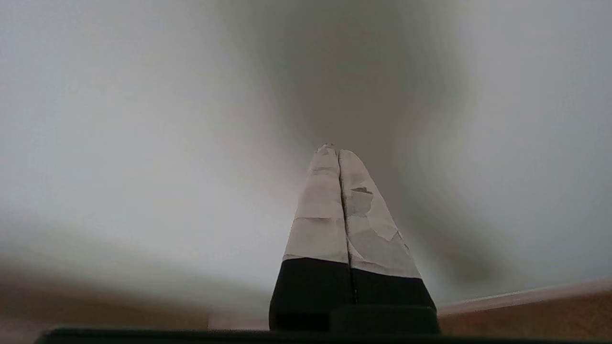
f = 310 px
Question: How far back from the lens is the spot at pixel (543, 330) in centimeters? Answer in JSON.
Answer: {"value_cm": 65.6}

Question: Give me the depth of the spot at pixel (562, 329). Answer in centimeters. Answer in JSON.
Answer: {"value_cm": 64.5}

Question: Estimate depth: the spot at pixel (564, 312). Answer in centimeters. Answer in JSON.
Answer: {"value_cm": 65.4}

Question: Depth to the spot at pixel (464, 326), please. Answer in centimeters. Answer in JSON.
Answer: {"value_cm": 72.2}

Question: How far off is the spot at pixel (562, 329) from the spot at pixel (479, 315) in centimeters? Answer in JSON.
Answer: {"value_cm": 15.3}

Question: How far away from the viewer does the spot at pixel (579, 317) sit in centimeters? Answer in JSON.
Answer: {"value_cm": 64.1}

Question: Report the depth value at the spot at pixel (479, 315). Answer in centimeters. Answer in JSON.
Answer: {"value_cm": 71.9}

